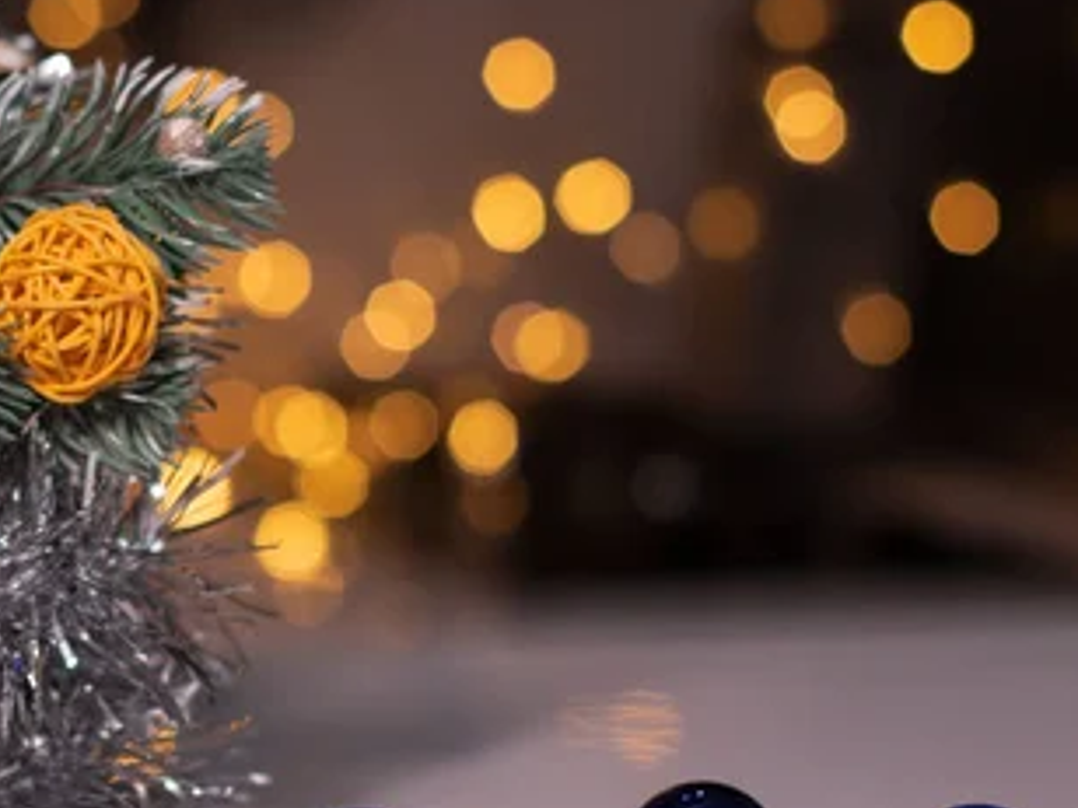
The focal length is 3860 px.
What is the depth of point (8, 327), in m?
0.683
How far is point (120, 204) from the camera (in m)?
0.709
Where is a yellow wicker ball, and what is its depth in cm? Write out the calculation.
Location: (75, 302)
Endpoints: (71, 208), (82, 400)
Size in the image = √((82 - 71)² + (400 - 208)²) = 192 px
Actual size ≈ 3.4 cm
Distance from the camera = focal length × actual size / size in the image = 3860 × 3.4 / 192 = 68.4 cm
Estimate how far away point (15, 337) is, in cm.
68.3
